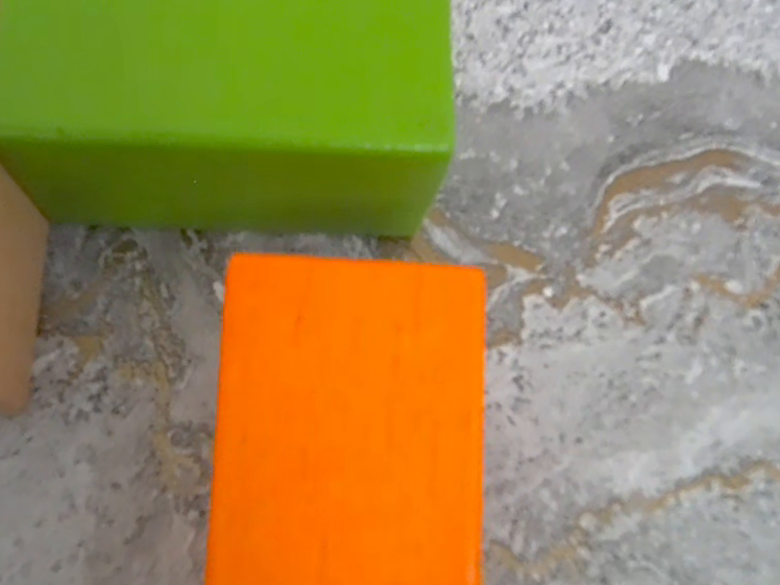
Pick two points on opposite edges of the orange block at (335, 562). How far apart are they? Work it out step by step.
Actual size ≈ 3.0 cm
Edge pixels: (207, 554), (481, 571)
Size in pixels = sqrt((481 - 207)^2 + (571 - 554)^2) = 275 px
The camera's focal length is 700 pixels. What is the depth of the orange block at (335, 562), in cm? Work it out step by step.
Distance from the camera = focal length * actual size / size in pixels = 700 * 3.0 / 275 = 7.6 cm
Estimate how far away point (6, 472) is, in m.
0.103
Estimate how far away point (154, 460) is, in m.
0.106
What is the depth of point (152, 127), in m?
0.087
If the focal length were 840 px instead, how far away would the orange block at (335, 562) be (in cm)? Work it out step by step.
Distance from the camera = focal length * actual size / size in pixels = 840 * 3.0 / 275 = 9.2 cm
